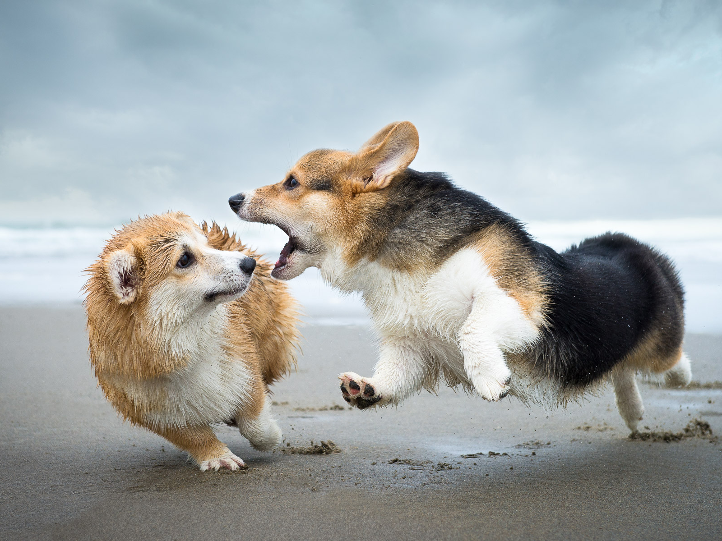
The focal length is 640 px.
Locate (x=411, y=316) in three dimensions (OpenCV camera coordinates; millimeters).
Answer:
(271, 244, 3418)

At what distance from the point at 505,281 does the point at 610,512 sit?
1210mm

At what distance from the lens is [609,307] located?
148 inches

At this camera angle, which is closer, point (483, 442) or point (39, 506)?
point (39, 506)

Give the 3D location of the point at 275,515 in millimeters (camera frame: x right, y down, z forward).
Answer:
(-400, 1152, 3001)

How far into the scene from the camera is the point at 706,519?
10.0ft

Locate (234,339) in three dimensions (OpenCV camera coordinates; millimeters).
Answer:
(-796, 437, 4030)

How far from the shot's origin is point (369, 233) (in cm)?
345

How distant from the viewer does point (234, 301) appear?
4.33 metres

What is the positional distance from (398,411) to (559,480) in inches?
88.6

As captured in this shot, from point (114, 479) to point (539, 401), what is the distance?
8.14 ft

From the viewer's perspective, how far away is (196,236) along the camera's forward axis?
388cm

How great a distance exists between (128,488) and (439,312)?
6.44ft

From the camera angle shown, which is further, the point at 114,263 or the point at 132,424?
the point at 132,424

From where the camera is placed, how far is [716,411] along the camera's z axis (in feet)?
18.3

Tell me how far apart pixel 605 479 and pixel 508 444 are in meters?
1.03

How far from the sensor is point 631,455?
4285mm

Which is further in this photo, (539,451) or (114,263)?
(539,451)

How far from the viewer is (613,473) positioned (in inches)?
150

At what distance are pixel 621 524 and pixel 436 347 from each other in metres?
1.23

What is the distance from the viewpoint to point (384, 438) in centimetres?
476

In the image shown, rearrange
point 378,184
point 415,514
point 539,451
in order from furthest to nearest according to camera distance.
point 539,451, point 378,184, point 415,514

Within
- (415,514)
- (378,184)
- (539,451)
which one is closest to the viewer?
(415,514)
